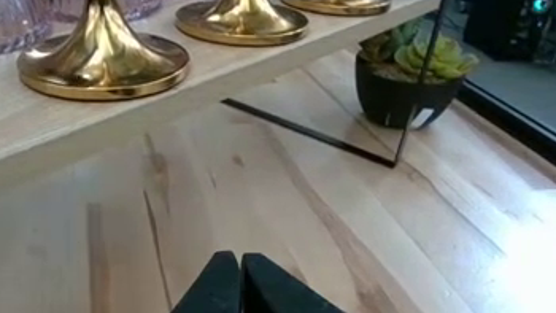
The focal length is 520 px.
The Euclidean distance from the gold bases at (105, 61) to the point at (534, 18) measures 3.322 meters.
In camera coordinates, the gold bases at (105, 61) have a depth of 0.183 meters.
The point at (445, 302) appears at a camera distance of 0.328 meters.
The real-world distance between the point at (526, 5) and the point at (415, 40) is approximately 2.897 meters.
The distance from the camera to the point at (534, 18) is 3.093 meters.
Taking depth into account, the point at (313, 46) and the point at (445, 302) are 0.178 meters apart.
Judging by eye, the point at (526, 5) is 3.054 meters from the camera.
The photo places the point at (3, 218) at a depth of 0.342 meters.
